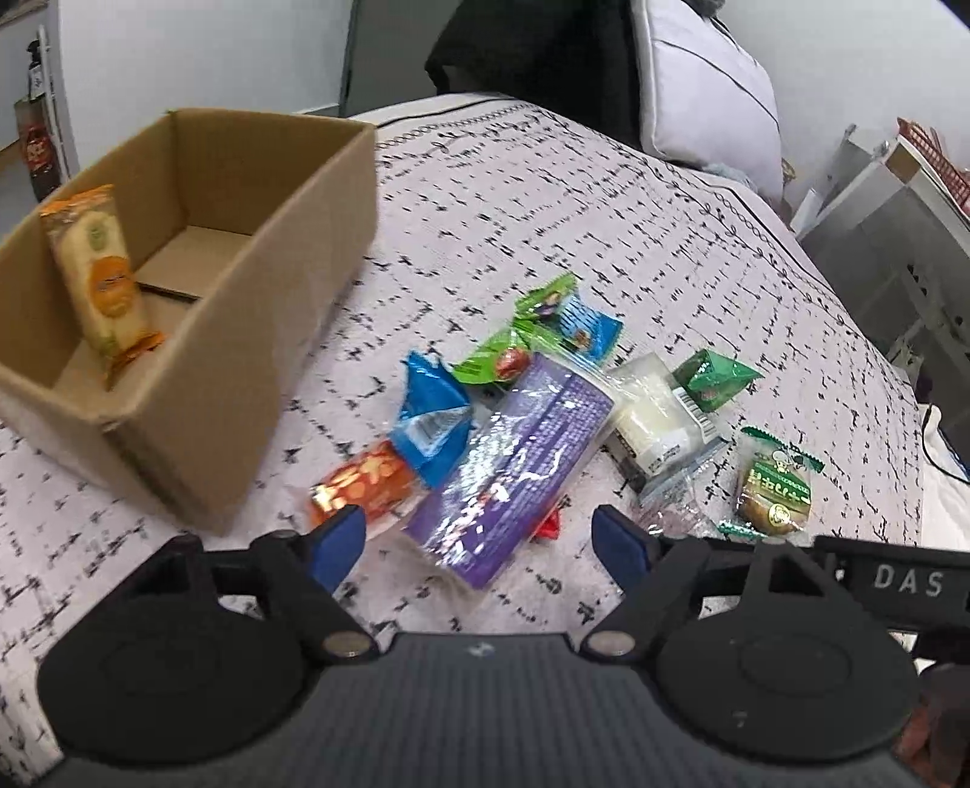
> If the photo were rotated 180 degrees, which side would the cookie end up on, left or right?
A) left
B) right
A
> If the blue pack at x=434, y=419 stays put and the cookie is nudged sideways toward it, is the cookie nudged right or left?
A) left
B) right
A
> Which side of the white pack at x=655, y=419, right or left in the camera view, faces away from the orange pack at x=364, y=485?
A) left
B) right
B
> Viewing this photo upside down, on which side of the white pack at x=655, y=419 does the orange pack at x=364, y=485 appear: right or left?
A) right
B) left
A
